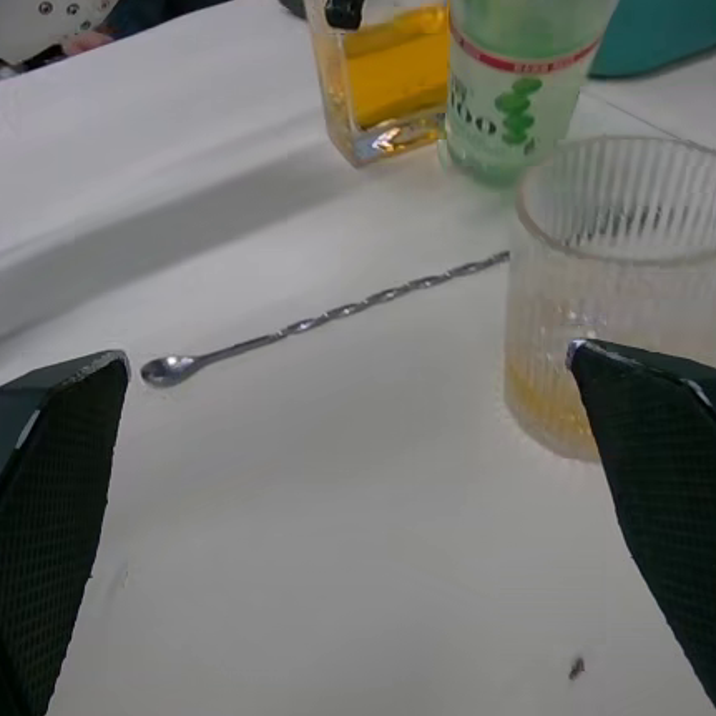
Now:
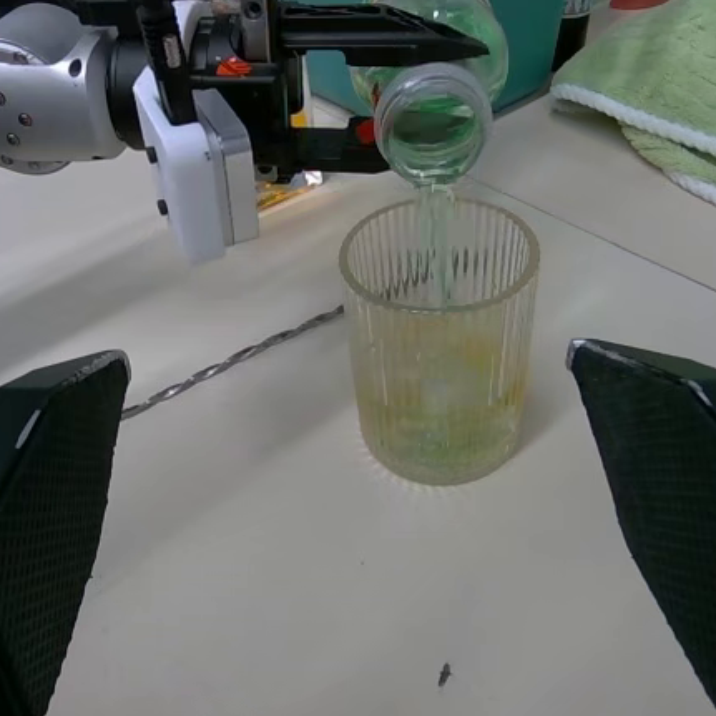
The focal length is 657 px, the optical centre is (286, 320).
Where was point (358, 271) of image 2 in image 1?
[537, 211]
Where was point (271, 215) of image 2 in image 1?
[424, 152]
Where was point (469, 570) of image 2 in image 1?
[614, 561]
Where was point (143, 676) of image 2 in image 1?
[251, 607]
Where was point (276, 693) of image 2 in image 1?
[386, 650]
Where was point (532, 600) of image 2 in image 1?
hidden
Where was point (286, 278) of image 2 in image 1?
[435, 220]
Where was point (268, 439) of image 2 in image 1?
[400, 387]
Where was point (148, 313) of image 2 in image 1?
[286, 243]
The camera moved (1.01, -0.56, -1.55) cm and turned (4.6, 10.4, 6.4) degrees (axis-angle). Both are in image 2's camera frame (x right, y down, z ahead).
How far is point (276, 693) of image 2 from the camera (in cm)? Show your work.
Same point in image 1: (386, 650)
Lens distortion: small
With the camera's turn undone = (386, 650) rotated by (-4.6, -10.4, -6.4) degrees = (308, 706)
Disparity in x = 308 - 276 = 32 px
Pixels from centre = 308 - 286 = 22 px
Depth = (focal length * move right - pixels from centre * move ahead) / disparity = (657 * 1.01 - 22 * (-1.55)) / 32 = (663.57 - (-34.1)) / 32 = 697.67 / 32 = 21.8 cm
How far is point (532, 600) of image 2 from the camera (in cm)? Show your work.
Same point in image 1: hidden, so can't triangulate
Depth ≈ 22.1 cm
